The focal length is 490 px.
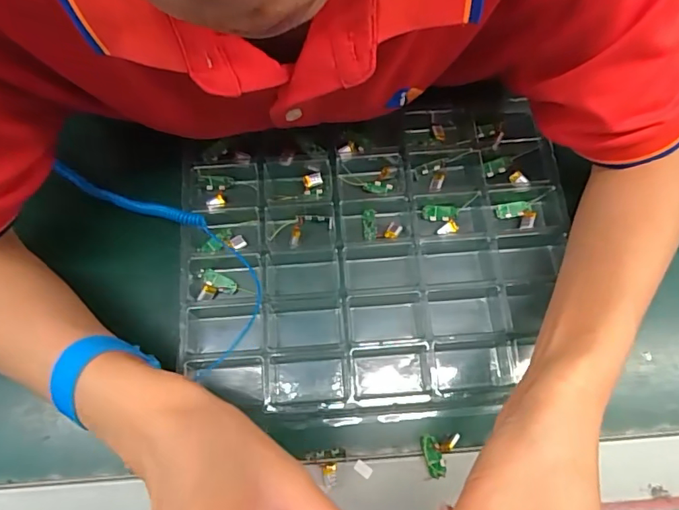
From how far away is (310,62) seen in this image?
0.26 m

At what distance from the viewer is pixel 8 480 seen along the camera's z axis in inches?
13.21

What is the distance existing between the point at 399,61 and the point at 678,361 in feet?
0.96

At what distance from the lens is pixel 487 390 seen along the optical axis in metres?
0.35

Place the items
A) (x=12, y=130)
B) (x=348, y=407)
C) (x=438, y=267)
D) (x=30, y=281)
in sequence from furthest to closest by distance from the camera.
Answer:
(x=438, y=267) > (x=348, y=407) > (x=30, y=281) > (x=12, y=130)

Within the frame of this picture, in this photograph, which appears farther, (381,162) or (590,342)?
(381,162)

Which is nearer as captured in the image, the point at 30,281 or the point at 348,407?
the point at 30,281

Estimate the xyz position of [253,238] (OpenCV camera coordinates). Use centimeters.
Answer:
(-6.9, -1.4, 39.5)

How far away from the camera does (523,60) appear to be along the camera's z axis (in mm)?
318

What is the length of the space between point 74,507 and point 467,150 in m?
0.38

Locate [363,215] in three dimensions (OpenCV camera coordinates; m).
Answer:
(0.019, -0.032, 0.391)

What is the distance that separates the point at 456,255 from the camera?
382 mm

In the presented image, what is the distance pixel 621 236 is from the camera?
29.6 cm

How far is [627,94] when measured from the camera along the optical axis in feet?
0.94

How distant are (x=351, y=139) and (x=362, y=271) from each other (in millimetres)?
113

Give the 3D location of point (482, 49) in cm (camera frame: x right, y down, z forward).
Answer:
(9.3, -13.4, 32.2)

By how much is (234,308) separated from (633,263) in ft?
0.86

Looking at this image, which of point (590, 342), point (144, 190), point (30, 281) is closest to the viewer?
point (590, 342)

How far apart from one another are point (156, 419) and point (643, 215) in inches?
11.69

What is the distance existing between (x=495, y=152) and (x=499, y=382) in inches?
7.23

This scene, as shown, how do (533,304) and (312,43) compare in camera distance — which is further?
(533,304)

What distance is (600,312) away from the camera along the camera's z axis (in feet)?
0.83

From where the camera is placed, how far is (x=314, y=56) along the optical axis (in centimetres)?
26.0
